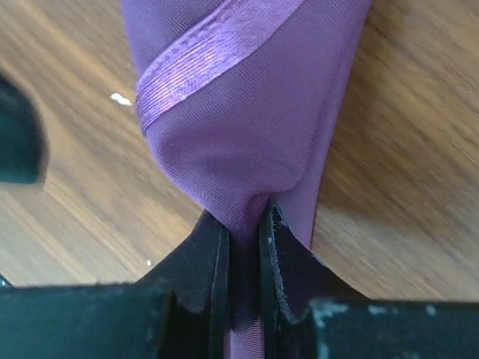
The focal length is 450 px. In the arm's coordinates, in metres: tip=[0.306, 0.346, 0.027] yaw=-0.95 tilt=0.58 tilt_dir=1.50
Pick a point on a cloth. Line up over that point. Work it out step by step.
Cloth: pixel (242, 43)
Going straight down, the gripper lands at: (265, 186)
Offset right in the image: about 0.010 m, after correcting for the viewing angle (in raw pixels, the point is left of the landing spot)
Offset up in the image: about 0.060 m
Image right, in the arm's axes = (cos(yaw), sin(yaw)) = (cos(-0.95), sin(-0.95)) = (0.582, -0.813)
Image up, in the arm's axes = (-sin(yaw), cos(yaw)) = (0.813, 0.582)
Move = offset right * image right + offset up * image up = 0.010 * (0.582, -0.813) + 0.060 * (0.813, 0.582) = (0.055, 0.027) m
Goal = tip + move = (0.306, 0.346) + (0.055, 0.027) = (0.361, 0.373) m
Distance to move = sqrt(0.055^2 + 0.027^2) = 0.061 m
Lined up before the move (within 0.02 m)? 0.061 >= 0.02, so no
